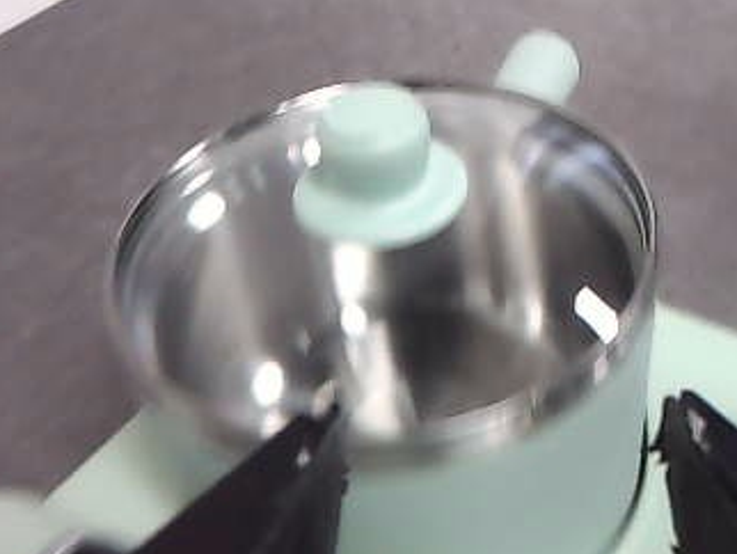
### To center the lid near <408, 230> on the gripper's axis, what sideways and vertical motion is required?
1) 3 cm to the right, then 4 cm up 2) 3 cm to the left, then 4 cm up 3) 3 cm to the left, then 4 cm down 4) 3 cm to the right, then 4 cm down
3) 3 cm to the left, then 4 cm down

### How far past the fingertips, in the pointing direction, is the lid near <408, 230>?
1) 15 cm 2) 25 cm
1) 15 cm

